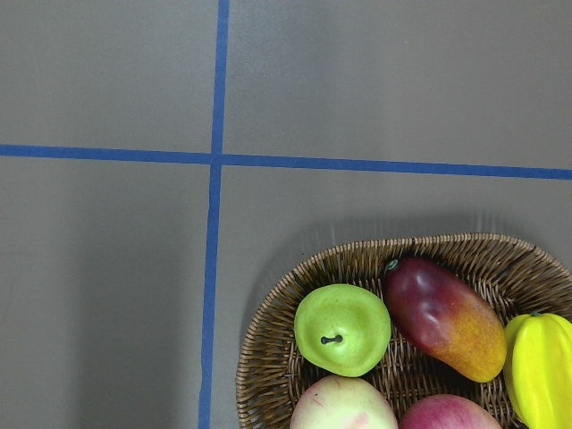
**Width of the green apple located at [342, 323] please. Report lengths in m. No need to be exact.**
I'd say 0.07 m.

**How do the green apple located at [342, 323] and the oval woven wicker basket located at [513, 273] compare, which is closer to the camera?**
The green apple, I think.

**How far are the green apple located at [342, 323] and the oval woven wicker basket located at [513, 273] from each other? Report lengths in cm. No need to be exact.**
Somewhere around 17 cm.

